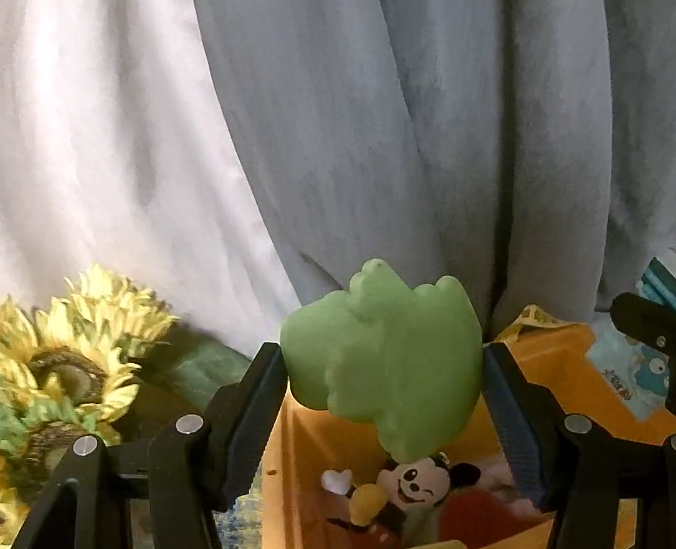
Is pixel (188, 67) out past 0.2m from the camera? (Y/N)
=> Y
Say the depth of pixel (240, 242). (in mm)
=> 361mm, roughly.
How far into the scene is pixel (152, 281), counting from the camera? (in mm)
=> The camera is 293mm from pixel (152, 281).
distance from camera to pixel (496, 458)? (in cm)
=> Looks like 32.9cm.
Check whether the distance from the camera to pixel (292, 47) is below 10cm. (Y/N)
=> N
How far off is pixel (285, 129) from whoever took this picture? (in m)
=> Pixel (285, 129) sits about 0.268m away.
